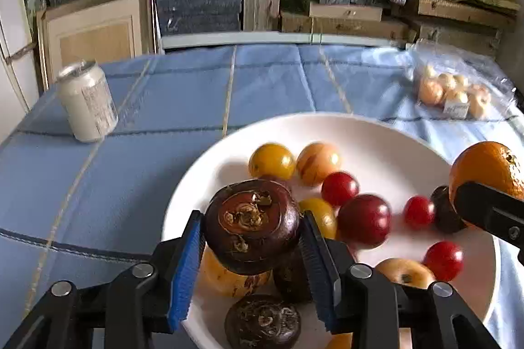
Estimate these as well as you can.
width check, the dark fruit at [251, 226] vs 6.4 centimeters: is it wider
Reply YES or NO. NO
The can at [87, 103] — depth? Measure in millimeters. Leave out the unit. 278
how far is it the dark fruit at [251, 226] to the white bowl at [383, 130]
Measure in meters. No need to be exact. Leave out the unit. 0.21
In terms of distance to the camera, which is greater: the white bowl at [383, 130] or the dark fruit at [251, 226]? white bowl
